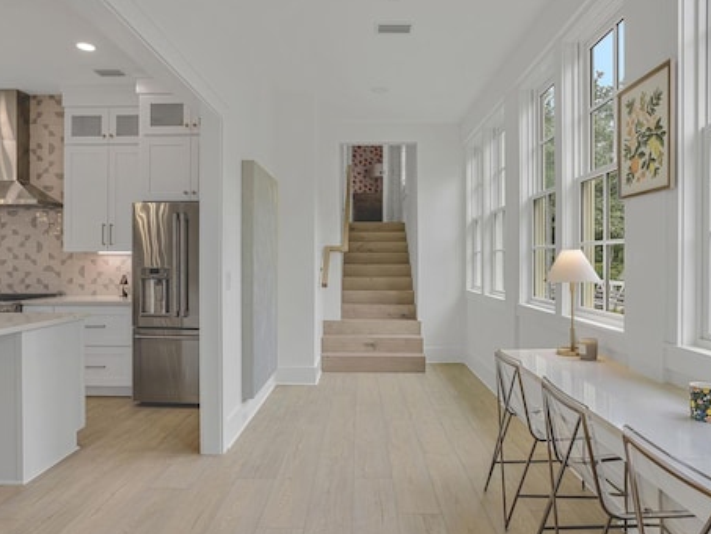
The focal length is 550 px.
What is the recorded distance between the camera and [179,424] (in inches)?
170

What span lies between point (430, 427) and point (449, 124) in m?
4.09

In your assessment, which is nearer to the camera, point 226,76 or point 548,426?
point 548,426

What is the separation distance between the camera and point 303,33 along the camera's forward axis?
4139 millimetres

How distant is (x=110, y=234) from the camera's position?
5.22m

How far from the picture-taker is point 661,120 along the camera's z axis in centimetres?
234

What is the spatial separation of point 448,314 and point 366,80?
303 cm

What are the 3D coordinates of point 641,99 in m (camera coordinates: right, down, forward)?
(1.32, -0.77, 2.51)

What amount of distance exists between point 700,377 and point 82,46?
4.55 metres

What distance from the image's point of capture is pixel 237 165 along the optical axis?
13.4ft

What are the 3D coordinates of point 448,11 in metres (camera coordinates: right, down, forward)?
(0.63, -1.72, 3.73)

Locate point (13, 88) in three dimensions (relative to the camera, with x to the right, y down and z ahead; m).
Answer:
(-3.28, -1.71, 5.38)

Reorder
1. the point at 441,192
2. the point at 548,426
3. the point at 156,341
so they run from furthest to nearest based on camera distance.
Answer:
the point at 441,192 → the point at 156,341 → the point at 548,426

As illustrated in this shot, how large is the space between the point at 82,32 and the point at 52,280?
264 centimetres

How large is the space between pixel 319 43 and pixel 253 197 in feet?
4.31

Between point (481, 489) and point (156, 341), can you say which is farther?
point (156, 341)

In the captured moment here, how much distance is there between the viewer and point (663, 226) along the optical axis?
2356 millimetres

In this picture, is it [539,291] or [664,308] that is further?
[539,291]

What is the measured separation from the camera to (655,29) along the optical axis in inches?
94.3

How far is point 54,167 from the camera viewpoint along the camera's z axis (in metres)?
5.59

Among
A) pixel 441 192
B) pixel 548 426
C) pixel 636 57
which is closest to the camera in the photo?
pixel 548 426

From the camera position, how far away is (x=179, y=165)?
4.95 m

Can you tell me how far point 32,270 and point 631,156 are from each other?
549 cm
